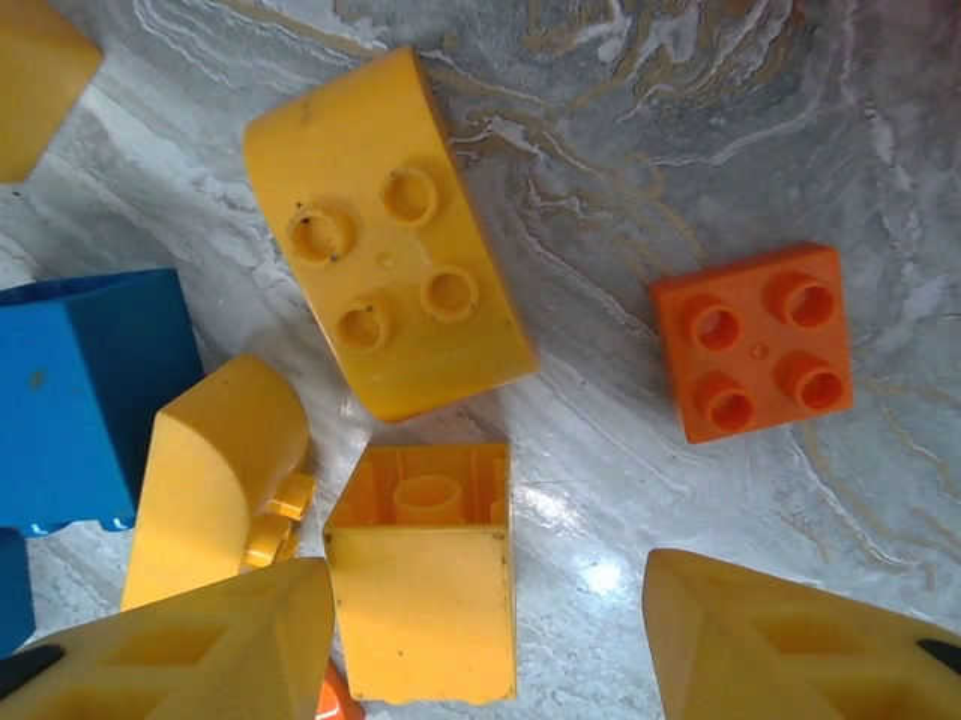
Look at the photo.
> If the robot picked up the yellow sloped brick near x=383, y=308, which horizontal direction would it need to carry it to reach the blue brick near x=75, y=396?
left
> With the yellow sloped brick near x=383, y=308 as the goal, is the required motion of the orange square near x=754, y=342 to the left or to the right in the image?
left
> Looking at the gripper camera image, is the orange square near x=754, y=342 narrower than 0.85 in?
no
